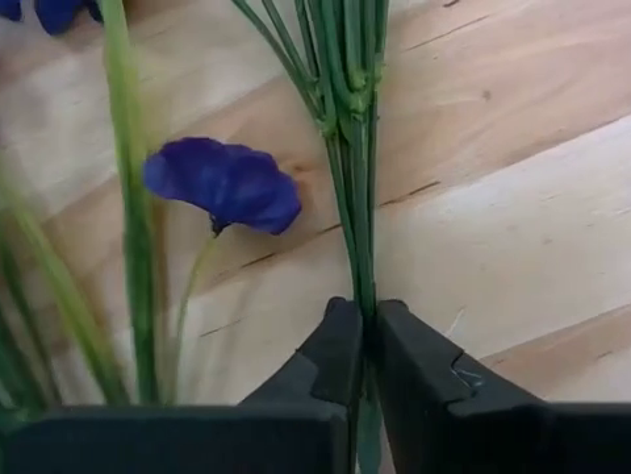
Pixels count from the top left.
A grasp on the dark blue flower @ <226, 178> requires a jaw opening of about 2.1 cm.
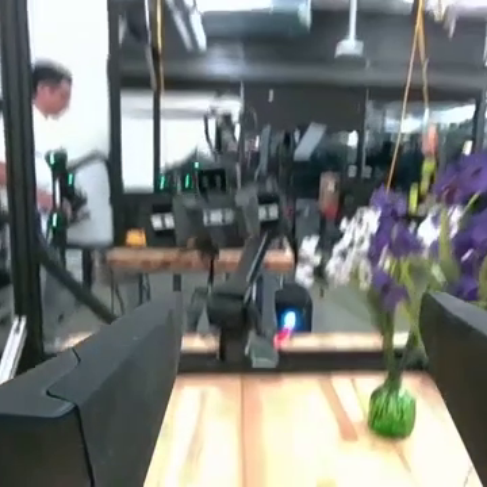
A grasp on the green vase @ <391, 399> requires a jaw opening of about 6.5 cm.
